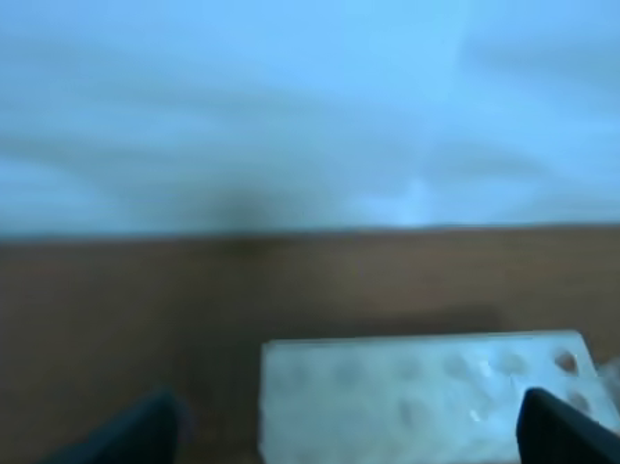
**Question:** How far are the tips of the gripper jaws from the rack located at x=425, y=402 in centimetres?
**Answer:** About 14.9 cm

